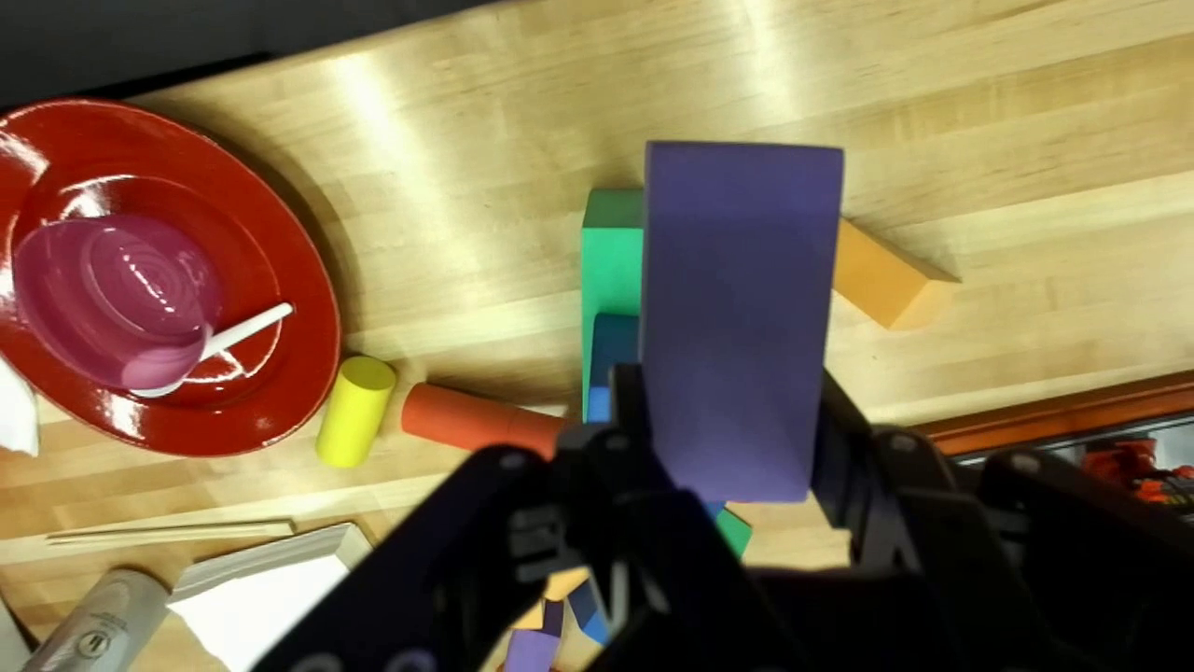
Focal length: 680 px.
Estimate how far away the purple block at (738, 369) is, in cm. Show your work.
True size ≈ 7.4 cm
Endpoints: (734, 501), (745, 145)
Size in the image = √((745 - 734)² + (501 - 145)²) = 356 px
Distance from the camera = focal length × true size / size in the image = 680 × 7.4 / 356 = 14.1 cm
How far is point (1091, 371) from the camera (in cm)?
46.5
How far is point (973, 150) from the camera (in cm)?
40.2
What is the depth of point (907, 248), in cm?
43.2
